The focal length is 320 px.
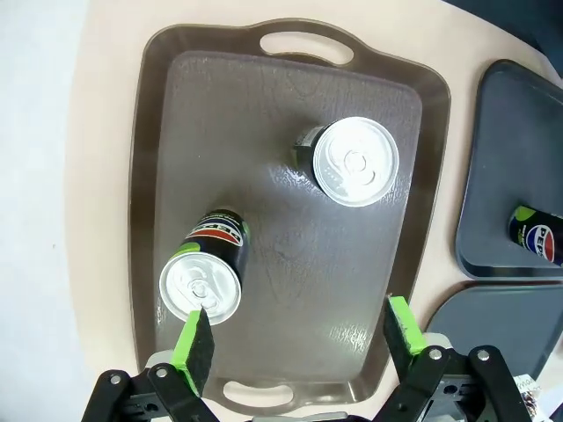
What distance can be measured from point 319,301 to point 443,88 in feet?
0.823

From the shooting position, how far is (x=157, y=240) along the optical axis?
30.2cm

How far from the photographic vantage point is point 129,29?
24.8cm

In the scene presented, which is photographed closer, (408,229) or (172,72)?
(172,72)

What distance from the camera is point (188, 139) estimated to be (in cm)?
28.0

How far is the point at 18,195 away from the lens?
28.0 centimetres

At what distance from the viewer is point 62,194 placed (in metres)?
0.284

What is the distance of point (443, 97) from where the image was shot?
26.7cm

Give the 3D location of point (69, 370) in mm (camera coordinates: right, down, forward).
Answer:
(-301, 221, 344)

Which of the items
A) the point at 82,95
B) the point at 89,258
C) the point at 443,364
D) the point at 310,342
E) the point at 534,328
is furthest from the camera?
the point at 534,328

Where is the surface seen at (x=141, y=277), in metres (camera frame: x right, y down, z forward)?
(-0.141, 0.062, 0.297)

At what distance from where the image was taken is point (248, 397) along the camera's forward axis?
0.350m

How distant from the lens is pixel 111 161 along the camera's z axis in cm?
27.9

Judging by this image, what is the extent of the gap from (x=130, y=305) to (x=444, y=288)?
1.159 feet

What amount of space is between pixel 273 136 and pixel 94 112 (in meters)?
0.180

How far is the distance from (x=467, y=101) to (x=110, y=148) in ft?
1.221

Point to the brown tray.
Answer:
(142, 176)

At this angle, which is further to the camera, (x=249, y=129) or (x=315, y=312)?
(x=315, y=312)
